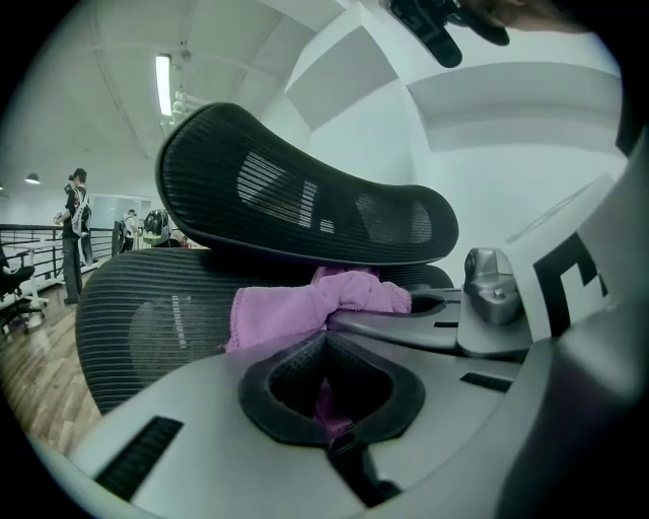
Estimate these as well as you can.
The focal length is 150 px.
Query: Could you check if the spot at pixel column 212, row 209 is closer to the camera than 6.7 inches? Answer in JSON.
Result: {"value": true}
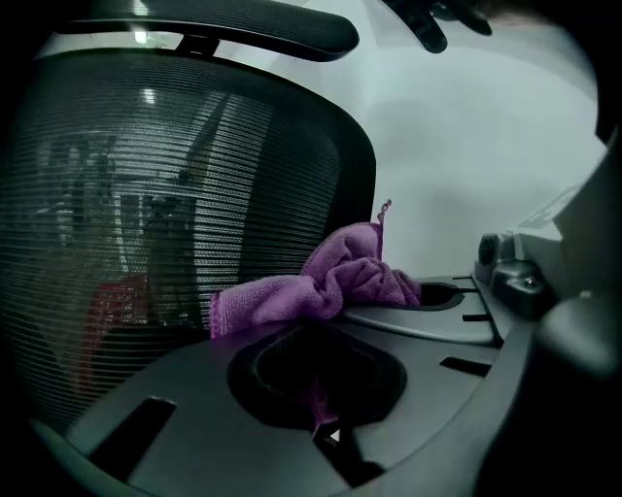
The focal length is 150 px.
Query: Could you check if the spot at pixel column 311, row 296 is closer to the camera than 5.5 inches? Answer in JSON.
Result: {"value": true}
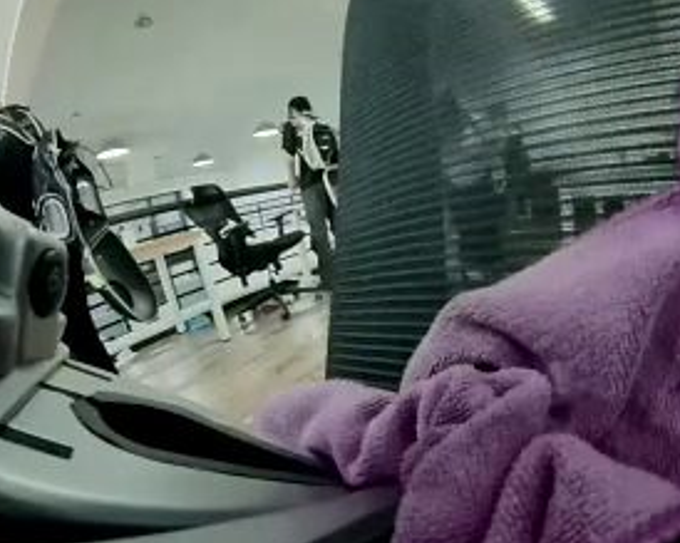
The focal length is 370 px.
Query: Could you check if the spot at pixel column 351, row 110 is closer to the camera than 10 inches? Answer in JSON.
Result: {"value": true}
